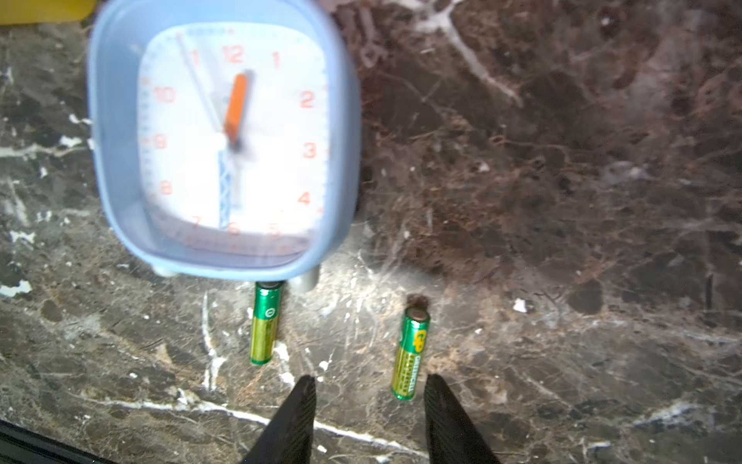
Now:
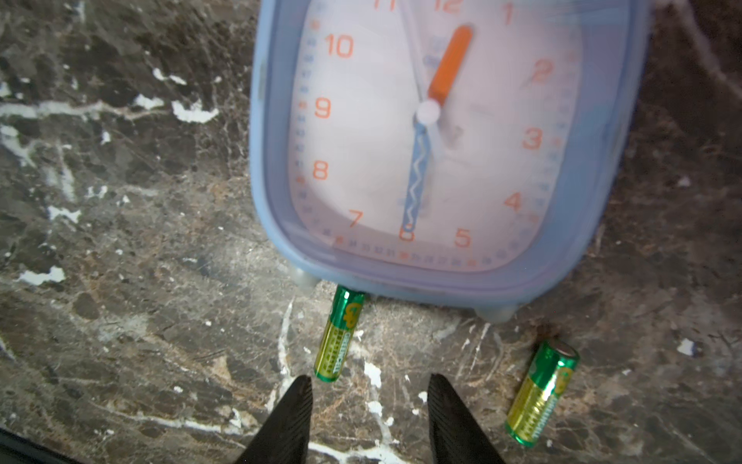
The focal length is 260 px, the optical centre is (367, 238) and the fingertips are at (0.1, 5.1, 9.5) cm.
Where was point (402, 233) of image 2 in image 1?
[230, 230]
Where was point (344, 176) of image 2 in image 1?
[183, 190]
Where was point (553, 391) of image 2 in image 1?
[415, 351]
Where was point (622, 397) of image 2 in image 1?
[480, 353]
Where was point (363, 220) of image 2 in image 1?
[201, 222]
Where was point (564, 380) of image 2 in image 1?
[421, 340]
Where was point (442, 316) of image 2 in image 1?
[323, 295]
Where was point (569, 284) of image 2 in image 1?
[416, 259]
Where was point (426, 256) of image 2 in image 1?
[251, 246]
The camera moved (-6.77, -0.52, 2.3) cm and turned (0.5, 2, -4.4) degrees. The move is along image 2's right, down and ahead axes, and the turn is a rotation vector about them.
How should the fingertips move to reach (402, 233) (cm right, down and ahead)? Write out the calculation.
Same point in image 1: (230, 230)
Lens distortion: small
Corrected for the turn = (230, 230) rotated by (-0.5, -2, 4.4) degrees = (219, 221)
Disparity in x = 219 - 402 = -183 px
Pixels from centre = 219 - 367 = -148 px
Depth = (focal length · move right - pixels from centre · move ahead) / disparity = (260 · (-6.77) - (-148) · 2.3) / (-183) = (-1760.2 - (-340.4)) / (-183) = -1419.8 / (-183) = 7.8 cm
Right of the camera = (x - centre x) · depth / focal length = (402 - 367) · 7.8 / 260 = 1.1 cm
Down from the camera = (y - centre y) · depth / focal length = (233 - 238) · 7.8 / 260 = -0.1 cm
Offset = (right, down, depth) - fingertips = (1.1, -0.1, 7.8) - (0.1, 5.1, 9.5) = (1.0, -5.2, -1.7) cm
Between the fingers? no
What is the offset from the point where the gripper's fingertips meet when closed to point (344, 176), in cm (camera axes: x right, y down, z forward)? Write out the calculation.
Same point in image 1: (183, 190)
Lens distortion: small
Corrected for the turn = (183, 190) rotated by (-0.5, -2, 4.4) degrees = (174, 176)
Disparity in x = 174 - 344 = -170 px
Pixels from centre = 174 - 367 = -193 px
Depth = (focal length · move right - pixels from centre · move ahead) / disparity = (260 · (-6.77) - (-193) · 2.3) / (-170) = (-1760.2 - (-443.9)) / (-170) = -1316.3 / (-170) = 7.7 cm
Right of the camera = (x - centre x) · depth / focal length = (344 - 367) · 7.7 / 260 = -0.7 cm
Down from the camera = (y - centre y) · depth / focal length = (176 - 238) · 7.7 / 260 = -1.8 cm
Offset = (right, down, depth) - fingertips = (-0.7, -1.8, 7.7) - (0.1, 5.1, 9.5) = (-0.8, -6.9, -1.8) cm
Between the fingers? no
